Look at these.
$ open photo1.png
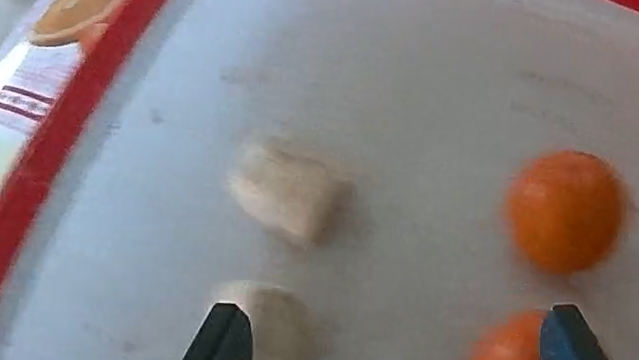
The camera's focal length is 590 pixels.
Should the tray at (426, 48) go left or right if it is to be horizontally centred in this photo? left
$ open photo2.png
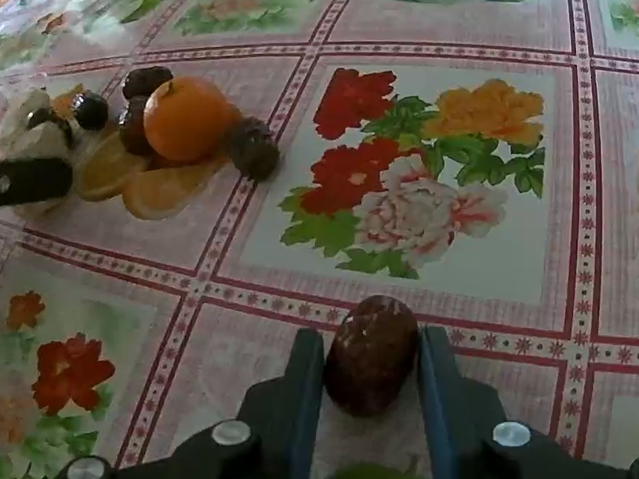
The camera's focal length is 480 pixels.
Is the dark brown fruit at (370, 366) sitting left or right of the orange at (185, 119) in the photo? right
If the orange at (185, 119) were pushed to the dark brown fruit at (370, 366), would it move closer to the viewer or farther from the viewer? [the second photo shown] closer
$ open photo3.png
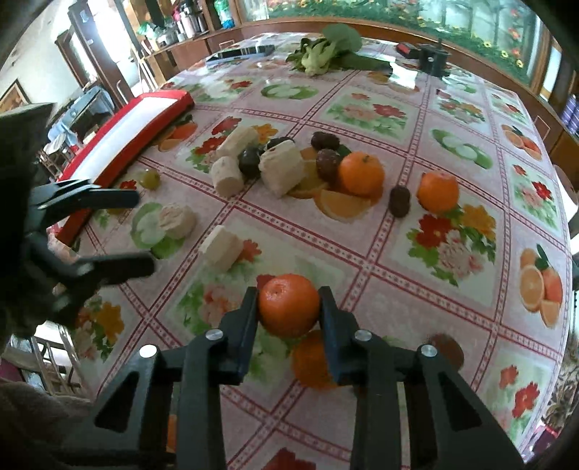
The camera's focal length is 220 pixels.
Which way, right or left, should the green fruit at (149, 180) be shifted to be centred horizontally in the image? right
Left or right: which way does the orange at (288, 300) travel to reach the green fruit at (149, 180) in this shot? left
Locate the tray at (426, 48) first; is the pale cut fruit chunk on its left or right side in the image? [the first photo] left
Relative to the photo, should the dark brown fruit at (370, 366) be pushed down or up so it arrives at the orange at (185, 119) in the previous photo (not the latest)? up
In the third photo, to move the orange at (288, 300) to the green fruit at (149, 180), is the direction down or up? up
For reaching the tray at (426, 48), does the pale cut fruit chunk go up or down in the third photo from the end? up
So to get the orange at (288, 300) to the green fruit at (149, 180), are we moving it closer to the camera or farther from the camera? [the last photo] farther
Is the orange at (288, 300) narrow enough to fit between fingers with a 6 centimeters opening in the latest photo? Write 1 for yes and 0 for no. 1
